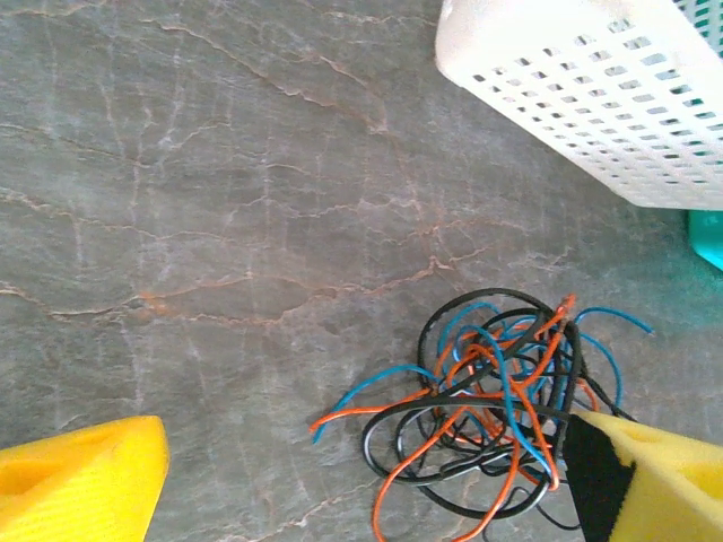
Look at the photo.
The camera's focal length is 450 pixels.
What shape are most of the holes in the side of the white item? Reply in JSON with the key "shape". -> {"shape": "rectangular"}
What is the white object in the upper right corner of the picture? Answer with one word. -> Basket
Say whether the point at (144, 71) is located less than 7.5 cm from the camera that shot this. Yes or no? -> no
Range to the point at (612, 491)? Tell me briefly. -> The point at (612, 491) is at a depth of 7.5 cm.
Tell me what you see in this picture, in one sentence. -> A tangle of black, blue and orange wires lies on a grey, marble-patterned surface between two yellow gripper fingers, with a white perforated basket and something teal at the upper right.
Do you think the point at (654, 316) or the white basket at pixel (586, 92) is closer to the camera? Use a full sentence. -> Looking at the point at (654, 316) and the white basket at pixel (586, 92), the camera sits closer to the white basket at pixel (586, 92).
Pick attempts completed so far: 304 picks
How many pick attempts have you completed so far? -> 304 picks
